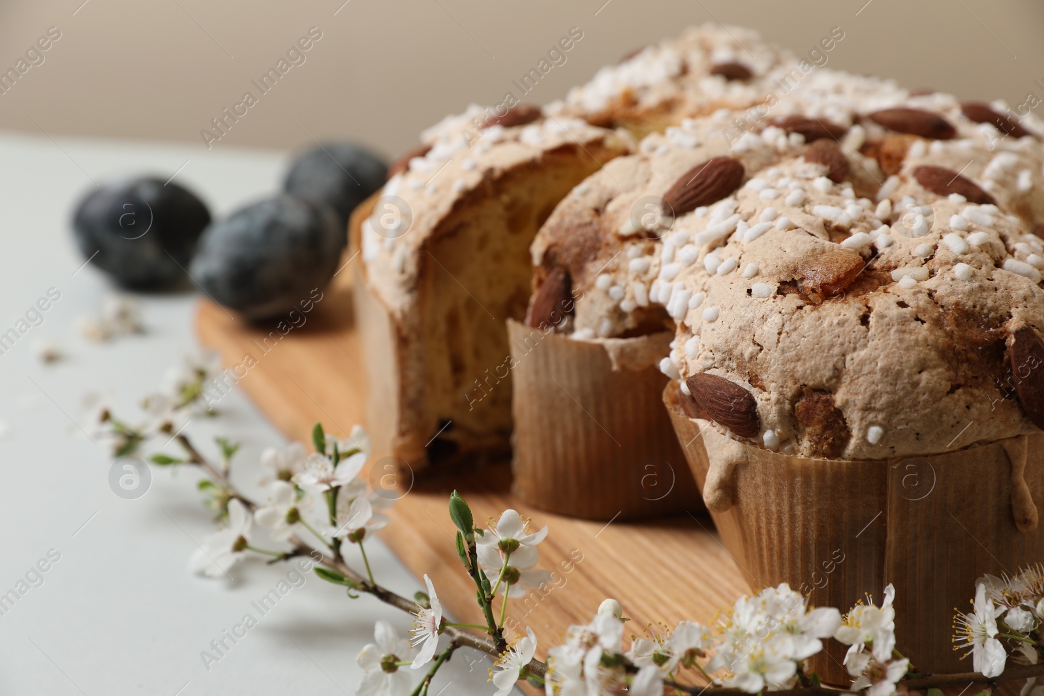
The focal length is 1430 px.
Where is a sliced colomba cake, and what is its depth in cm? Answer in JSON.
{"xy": [494, 226], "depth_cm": 44.5}
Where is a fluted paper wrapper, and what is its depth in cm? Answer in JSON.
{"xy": [595, 427], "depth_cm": 42.6}
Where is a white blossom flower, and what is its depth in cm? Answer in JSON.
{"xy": [981, 636], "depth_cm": 34.3}
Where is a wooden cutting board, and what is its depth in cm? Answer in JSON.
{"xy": [422, 516], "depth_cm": 44.5}
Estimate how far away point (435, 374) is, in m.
0.457
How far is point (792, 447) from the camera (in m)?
0.358
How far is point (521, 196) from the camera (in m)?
0.444
